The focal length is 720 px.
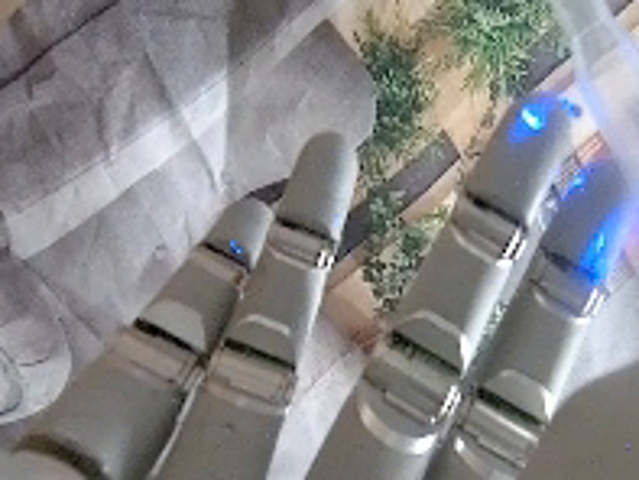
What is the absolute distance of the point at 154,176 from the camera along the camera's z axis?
0.684 meters

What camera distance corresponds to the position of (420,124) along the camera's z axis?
0.688 m

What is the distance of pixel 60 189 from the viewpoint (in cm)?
66.3

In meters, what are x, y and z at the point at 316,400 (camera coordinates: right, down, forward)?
(-0.002, 0.160, 0.750)

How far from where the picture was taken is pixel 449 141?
0.697 m

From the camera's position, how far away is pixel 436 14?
2.238 ft

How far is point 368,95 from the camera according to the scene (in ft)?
2.223

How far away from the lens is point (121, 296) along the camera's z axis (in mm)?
681

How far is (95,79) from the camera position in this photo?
0.666 metres

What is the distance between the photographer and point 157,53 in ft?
2.225

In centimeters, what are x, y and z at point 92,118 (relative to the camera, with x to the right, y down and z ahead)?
(-19.4, -9.1, 66.7)

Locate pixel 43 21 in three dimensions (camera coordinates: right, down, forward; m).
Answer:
(-0.225, -0.160, 0.655)
